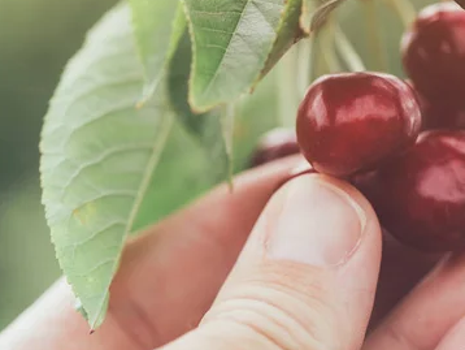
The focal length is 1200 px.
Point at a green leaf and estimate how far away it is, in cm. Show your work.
Pixel: (98, 156)
Opposite edges: (90, 325), (116, 8)
Size in the image = √((116 − 90)² + (325 − 8)²) = 318 px
Physical size ≈ 5.7 cm
Distance = focal length × physical size / size in the image = 1200 × 5.7 / 318 = 21.5 cm
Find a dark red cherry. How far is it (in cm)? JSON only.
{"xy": [440, 191], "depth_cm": 19.6}
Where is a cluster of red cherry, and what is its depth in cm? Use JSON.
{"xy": [413, 130], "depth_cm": 19.4}
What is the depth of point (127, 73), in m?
0.227
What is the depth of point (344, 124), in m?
0.187
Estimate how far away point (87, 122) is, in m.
0.218
